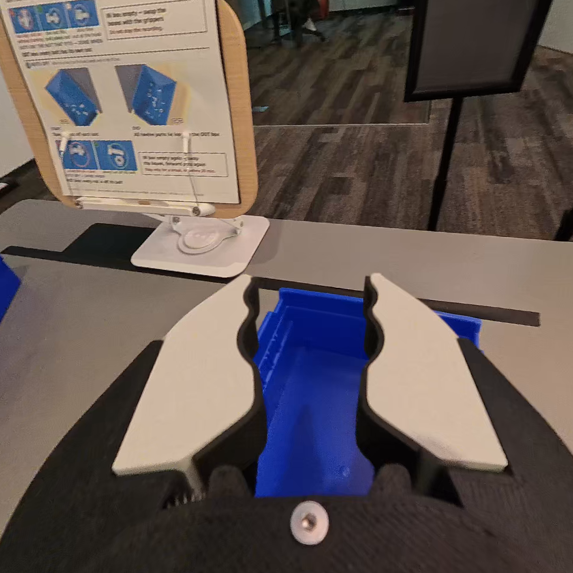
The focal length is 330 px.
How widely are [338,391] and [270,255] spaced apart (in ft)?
0.921

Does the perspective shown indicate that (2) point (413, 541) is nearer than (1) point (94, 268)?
Yes

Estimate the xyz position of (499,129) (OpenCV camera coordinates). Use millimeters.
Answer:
(1525, -1113, 2223)

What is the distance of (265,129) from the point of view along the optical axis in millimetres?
2870

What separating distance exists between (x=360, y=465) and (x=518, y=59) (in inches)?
32.08

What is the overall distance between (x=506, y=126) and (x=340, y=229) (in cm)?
244.4

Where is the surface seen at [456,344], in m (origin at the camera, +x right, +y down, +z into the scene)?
(0.048, 0.016, 0.087)

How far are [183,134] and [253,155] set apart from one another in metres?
0.089

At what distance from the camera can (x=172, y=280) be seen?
22.48 inches

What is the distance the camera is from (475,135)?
222.4 centimetres

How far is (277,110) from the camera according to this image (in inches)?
124.31

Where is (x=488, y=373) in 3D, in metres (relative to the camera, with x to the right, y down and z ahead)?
(0.051, 0.022, 0.077)

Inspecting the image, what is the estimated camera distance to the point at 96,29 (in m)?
0.400

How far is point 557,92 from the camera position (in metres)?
2.482

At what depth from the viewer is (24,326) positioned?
55.3 cm

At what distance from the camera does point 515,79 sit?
65.7 cm

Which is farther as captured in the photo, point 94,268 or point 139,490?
point 94,268

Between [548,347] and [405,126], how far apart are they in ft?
8.412

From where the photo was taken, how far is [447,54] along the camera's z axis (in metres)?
0.641

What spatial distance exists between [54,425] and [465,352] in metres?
0.498
